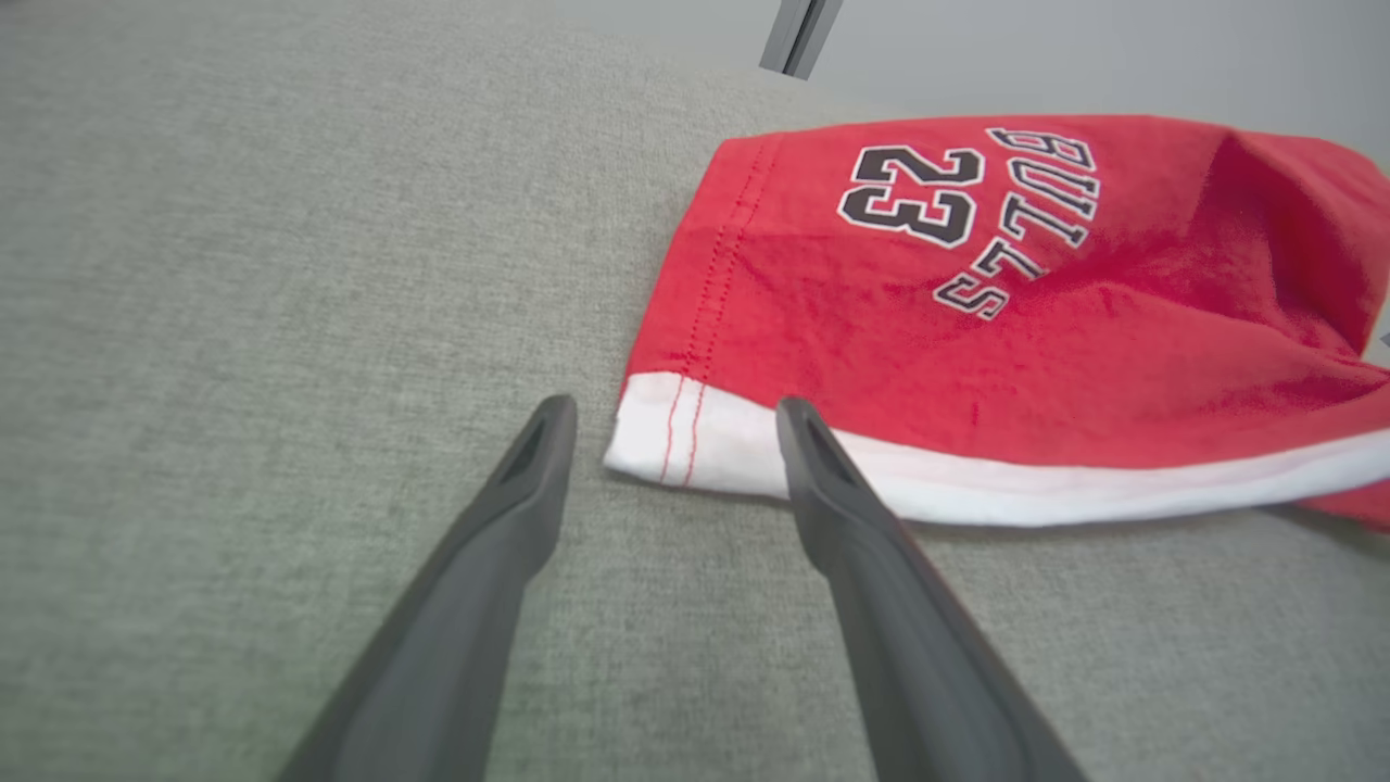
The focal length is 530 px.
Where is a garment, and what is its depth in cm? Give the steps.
Pixel: (1059, 300)
Endpoints: (997, 117), (997, 524)
Size in the image = 524 - 117 = 407 px
Real size ≈ 11.2 cm
Depth = focal length * real size / size in the image = 530 * 11.2 / 407 = 14.6 cm
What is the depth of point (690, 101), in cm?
22.8
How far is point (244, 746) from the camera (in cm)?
7.4
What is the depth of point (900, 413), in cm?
13.7
